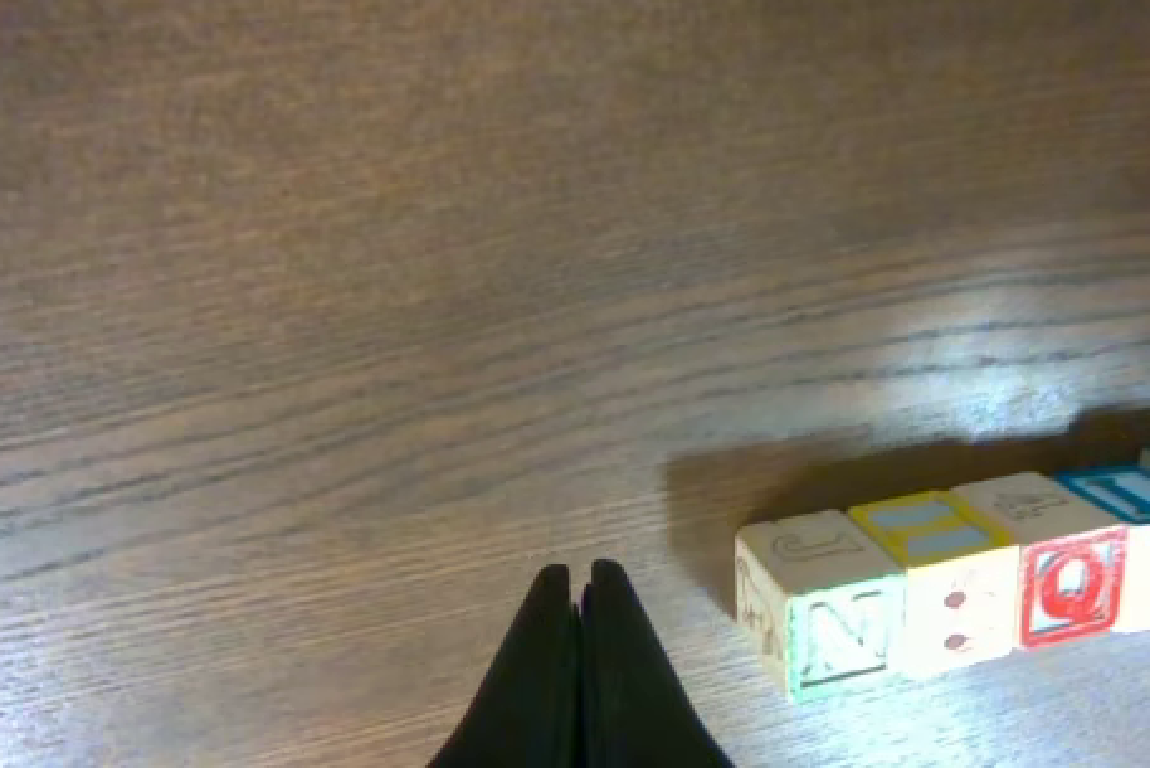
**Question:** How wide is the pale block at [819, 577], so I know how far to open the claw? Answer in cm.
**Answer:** Just about 4.1 centimeters.

